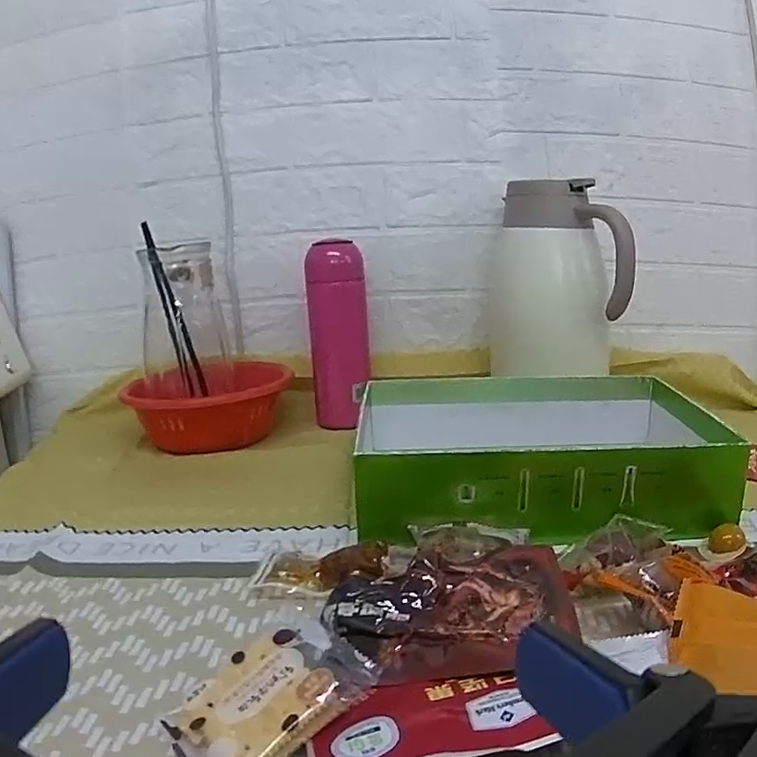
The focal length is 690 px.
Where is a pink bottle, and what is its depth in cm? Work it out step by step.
Location: (337, 336)
Edge pixels: (309, 336), (369, 332)
Apparent span = √((369 - 309)² + (336 - 332)²) = 60 px
Real span ≈ 6.4 cm
Distance from the camera = focal length × real span / apparent span = 690 × 6.4 / 60 = 73.6 cm
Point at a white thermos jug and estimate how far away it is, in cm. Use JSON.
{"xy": [555, 290], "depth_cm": 64.0}
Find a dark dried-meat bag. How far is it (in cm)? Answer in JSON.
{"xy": [440, 602], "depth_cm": 33.9}
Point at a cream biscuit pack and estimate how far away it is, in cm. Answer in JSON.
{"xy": [255, 699], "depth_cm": 29.3}
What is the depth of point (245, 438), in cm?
69.2
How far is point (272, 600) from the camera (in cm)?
41.3
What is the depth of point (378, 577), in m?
0.380
